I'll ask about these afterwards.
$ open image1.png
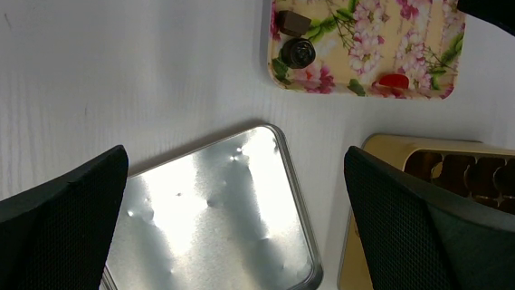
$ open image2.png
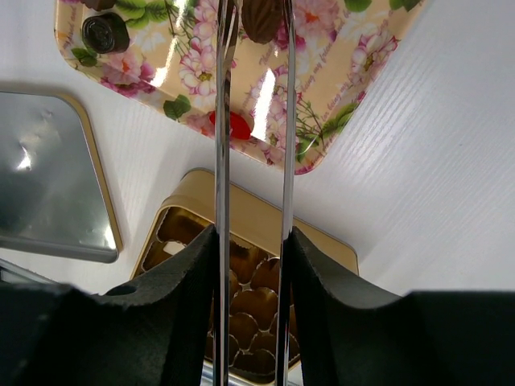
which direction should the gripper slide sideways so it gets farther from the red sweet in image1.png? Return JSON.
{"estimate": "left"}

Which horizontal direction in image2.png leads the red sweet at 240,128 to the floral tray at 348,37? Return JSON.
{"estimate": "right"}

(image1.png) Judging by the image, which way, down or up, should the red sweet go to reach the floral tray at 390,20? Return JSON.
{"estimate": "up"}

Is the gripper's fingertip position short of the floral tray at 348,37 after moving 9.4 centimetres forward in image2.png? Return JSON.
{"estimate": true}

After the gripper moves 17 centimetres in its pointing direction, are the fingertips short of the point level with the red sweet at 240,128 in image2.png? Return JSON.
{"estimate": false}

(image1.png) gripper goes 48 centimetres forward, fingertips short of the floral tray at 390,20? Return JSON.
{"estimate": false}

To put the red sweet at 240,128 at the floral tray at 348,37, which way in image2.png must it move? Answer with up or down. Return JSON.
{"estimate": "up"}

